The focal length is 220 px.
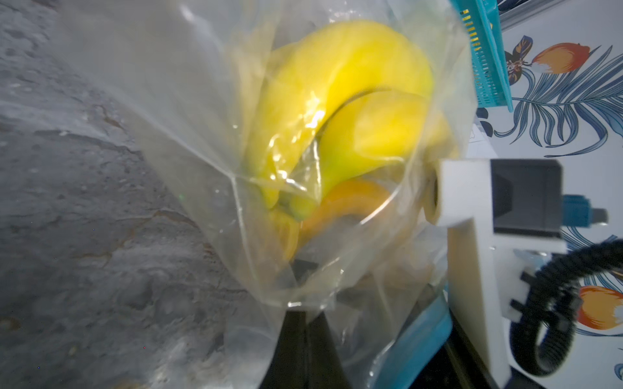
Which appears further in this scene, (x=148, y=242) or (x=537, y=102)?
(x=537, y=102)

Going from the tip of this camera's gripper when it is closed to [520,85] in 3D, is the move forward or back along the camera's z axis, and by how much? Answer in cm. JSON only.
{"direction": "forward", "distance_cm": 47.6}

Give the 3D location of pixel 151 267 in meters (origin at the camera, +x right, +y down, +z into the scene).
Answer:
(-0.073, 0.037, 0.102)

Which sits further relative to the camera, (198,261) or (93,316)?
(198,261)

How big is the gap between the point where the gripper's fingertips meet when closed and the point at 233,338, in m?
0.060

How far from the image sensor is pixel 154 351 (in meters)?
0.099

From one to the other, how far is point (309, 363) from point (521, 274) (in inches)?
3.94

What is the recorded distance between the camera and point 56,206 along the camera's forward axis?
0.276 ft

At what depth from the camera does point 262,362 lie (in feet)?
0.438

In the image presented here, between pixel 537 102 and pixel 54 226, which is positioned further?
pixel 537 102

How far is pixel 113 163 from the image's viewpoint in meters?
0.097

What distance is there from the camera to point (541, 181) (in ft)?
0.301

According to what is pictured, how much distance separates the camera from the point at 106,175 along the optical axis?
9.5 cm

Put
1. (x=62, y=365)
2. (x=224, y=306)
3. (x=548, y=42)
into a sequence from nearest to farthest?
(x=62, y=365), (x=224, y=306), (x=548, y=42)

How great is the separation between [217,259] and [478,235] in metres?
0.129

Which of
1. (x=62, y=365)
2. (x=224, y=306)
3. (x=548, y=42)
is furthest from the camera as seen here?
(x=548, y=42)

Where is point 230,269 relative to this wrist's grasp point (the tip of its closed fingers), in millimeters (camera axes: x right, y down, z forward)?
(-44, -4, 31)

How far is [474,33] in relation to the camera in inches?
11.23

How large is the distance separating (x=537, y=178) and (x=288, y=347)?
117 millimetres

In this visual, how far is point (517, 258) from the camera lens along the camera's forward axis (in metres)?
0.096

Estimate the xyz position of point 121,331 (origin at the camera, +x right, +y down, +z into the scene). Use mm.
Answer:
(-79, 59, 93)

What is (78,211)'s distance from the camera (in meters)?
0.088

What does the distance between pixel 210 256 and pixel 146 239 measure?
0.103 feet

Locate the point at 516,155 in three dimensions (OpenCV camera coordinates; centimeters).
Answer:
(54.3, -6.9, 56.4)

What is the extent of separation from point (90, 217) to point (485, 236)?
6.60 inches

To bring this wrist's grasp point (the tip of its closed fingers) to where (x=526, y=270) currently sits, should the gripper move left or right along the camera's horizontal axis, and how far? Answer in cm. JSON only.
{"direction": "right", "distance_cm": 9.6}

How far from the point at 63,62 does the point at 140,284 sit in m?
0.093
